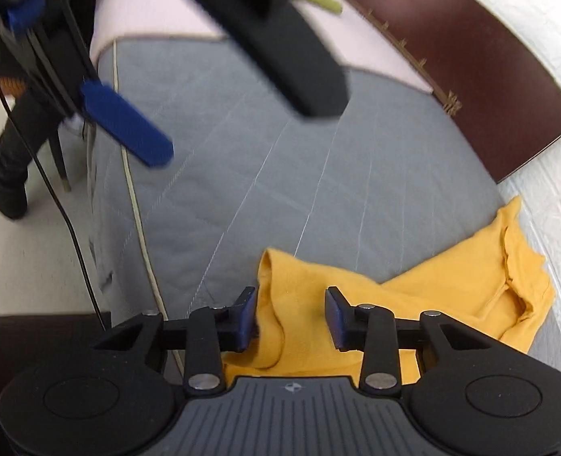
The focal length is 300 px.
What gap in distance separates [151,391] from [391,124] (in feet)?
1.292

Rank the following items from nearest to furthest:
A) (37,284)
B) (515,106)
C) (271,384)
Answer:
(271,384) < (515,106) < (37,284)

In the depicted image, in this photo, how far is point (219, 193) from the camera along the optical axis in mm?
188

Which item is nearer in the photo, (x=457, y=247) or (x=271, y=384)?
(x=271, y=384)

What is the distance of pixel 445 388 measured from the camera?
0.159 ft

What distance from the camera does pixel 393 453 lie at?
0.036m

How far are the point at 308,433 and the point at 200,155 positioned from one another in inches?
7.18

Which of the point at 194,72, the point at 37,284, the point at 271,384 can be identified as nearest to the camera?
the point at 271,384

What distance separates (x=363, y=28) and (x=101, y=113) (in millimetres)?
633

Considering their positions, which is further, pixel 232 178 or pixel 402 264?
pixel 402 264

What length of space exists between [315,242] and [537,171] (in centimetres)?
52.5

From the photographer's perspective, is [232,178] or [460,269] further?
[460,269]

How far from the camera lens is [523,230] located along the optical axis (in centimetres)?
45.9

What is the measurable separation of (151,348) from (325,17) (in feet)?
1.949

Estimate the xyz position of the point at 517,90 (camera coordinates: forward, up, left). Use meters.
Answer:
(0.392, 0.257, -0.448)

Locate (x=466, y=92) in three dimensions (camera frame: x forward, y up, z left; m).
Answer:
(0.479, 0.271, -0.375)

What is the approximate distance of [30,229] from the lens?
2.254 ft

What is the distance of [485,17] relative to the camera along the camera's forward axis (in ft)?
1.275

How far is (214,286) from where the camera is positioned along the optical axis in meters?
0.160

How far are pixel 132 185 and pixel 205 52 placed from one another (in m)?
0.168

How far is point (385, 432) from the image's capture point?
0.041 metres

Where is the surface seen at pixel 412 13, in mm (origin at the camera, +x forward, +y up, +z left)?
(506, 485, -296)

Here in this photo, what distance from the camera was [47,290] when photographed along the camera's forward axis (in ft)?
2.135
